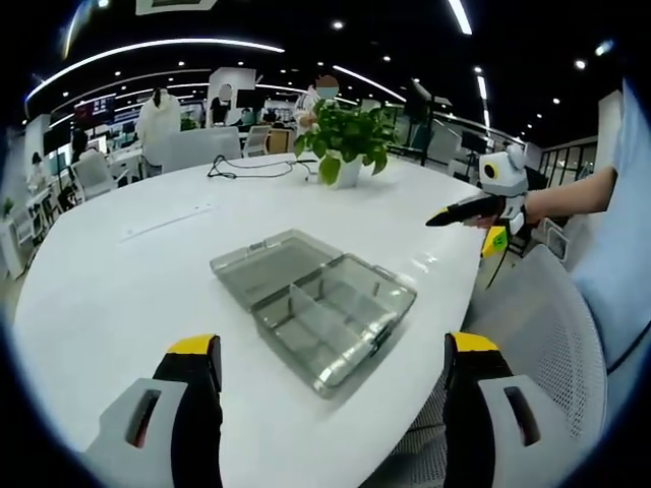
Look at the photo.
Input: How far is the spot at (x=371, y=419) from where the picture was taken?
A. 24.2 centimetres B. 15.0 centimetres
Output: B
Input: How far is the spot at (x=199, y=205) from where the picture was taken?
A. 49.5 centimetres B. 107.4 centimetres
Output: A
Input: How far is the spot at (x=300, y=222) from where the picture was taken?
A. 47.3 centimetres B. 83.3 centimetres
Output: A
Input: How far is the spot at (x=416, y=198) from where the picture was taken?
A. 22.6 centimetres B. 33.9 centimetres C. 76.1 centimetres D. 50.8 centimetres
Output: C
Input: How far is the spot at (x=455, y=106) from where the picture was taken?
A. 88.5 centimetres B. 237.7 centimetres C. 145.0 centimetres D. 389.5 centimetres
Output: D
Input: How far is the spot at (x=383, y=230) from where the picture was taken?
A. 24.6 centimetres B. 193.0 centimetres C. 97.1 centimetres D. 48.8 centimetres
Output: D
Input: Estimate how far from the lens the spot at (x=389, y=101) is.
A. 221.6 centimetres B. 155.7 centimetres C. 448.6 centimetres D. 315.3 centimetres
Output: C
